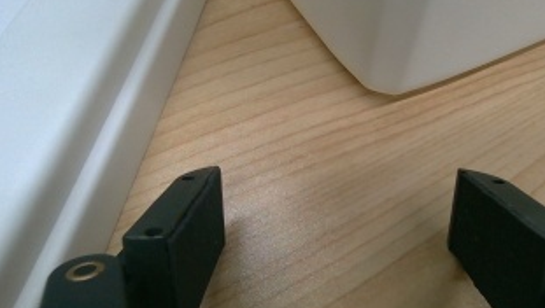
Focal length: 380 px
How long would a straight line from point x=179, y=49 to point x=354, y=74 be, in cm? 6.4 cm.
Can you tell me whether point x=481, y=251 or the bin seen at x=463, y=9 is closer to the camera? Point x=481, y=251.
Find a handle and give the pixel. No handle in view, so I can't say.
